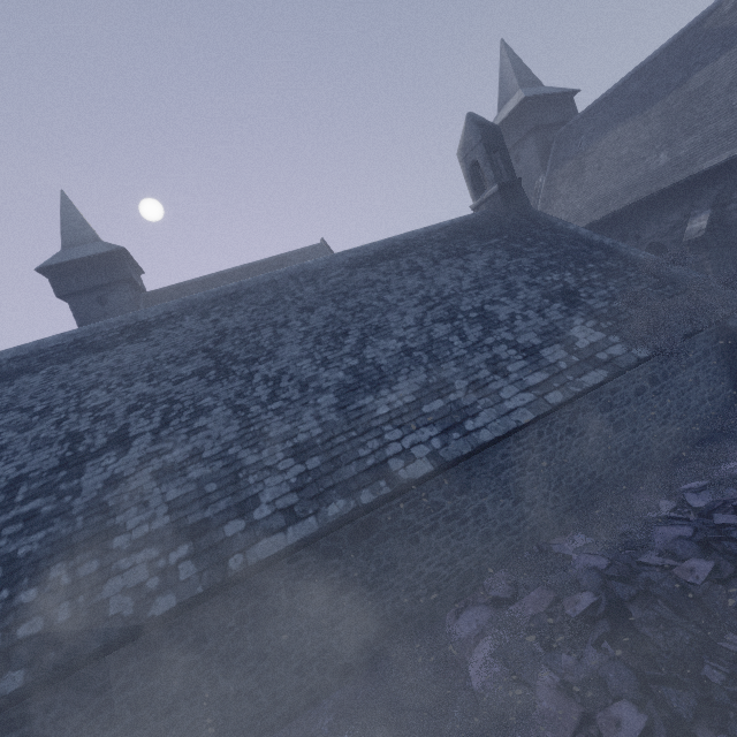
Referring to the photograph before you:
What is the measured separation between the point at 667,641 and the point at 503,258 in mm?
11041

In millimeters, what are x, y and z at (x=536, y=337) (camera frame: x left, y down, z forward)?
(-4515, -822, 9930)

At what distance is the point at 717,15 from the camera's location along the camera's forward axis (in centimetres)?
1441

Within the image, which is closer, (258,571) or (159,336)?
(258,571)

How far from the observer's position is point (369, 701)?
596cm

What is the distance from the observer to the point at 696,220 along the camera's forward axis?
13875 mm

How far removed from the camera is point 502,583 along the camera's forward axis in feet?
24.1

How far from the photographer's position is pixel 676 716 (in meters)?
4.02

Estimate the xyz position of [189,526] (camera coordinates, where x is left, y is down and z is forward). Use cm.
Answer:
(324, 287, 668)

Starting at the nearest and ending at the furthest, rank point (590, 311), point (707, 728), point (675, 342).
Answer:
1. point (707, 728)
2. point (675, 342)
3. point (590, 311)

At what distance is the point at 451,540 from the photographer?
24.7 ft

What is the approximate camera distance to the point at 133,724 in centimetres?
568

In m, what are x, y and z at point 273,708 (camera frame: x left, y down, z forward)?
(1.63, 5.84, 6.32)

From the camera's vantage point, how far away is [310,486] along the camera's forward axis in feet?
23.4

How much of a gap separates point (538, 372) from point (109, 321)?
12.4 metres

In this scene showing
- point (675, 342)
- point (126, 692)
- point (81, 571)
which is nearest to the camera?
point (126, 692)

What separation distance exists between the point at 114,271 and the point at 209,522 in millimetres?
20088

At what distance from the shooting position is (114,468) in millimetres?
7625

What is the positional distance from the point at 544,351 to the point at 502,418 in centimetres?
265

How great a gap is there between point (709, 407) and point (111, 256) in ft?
89.8

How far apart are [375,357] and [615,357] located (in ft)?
19.8

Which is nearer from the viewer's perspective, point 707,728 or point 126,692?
point 707,728
